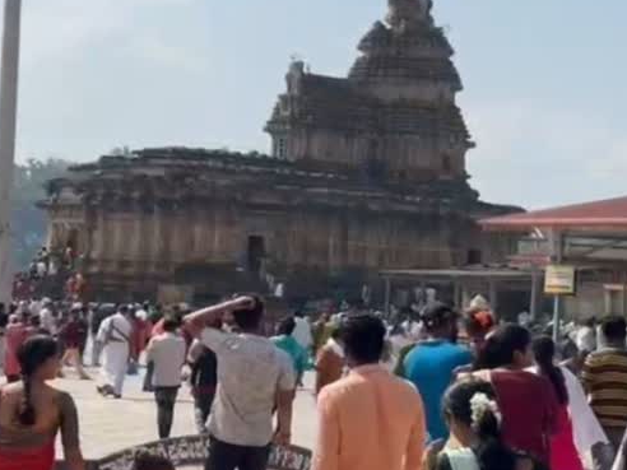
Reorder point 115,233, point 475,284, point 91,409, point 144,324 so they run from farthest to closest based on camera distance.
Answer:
point 115,233, point 475,284, point 144,324, point 91,409

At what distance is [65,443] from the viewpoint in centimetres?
792

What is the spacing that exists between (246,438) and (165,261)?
5959cm

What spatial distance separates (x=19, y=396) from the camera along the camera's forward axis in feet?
25.4

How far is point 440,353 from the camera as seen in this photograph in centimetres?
976

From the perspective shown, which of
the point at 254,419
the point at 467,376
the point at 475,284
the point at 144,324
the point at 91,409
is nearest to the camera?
the point at 467,376

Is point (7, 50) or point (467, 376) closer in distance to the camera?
point (467, 376)

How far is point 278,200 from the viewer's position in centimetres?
7132

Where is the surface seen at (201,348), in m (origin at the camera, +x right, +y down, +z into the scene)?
(-0.74, 0.75, 12.15)

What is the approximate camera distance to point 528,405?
779cm

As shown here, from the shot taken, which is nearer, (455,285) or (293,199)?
(455,285)

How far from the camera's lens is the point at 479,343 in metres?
9.50

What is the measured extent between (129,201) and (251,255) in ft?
17.0

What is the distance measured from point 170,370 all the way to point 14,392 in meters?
9.22

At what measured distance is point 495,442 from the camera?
6115mm

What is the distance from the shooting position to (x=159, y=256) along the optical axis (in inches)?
2722

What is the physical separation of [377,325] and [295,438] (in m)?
12.0

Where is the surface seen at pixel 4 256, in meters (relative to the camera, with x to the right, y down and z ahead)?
(-4.35, 0.30, 25.89)

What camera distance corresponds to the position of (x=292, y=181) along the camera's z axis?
2864 inches

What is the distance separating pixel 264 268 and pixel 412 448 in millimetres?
62942

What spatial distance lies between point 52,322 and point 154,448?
22.1m

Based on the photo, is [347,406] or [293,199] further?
[293,199]

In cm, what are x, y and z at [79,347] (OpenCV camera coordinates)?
(-393, 188, 3087)
